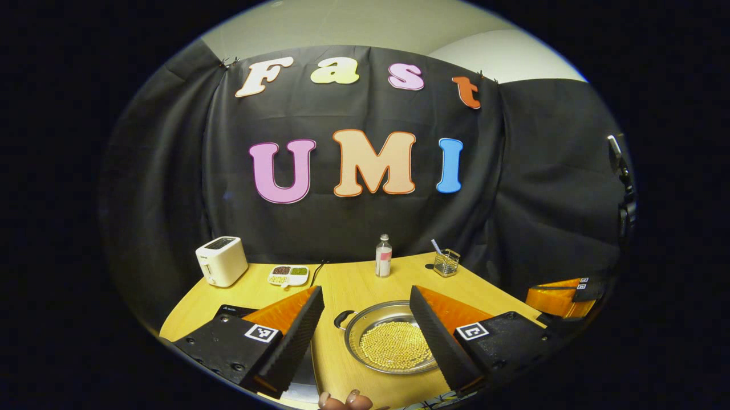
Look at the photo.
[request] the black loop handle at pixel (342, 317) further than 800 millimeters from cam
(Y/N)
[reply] N
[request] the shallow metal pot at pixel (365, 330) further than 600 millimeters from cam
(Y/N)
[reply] N
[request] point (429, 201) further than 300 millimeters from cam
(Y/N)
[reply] Y
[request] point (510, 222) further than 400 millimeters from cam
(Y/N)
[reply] Y
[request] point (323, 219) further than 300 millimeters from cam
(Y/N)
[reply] Y
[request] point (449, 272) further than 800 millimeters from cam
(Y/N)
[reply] N
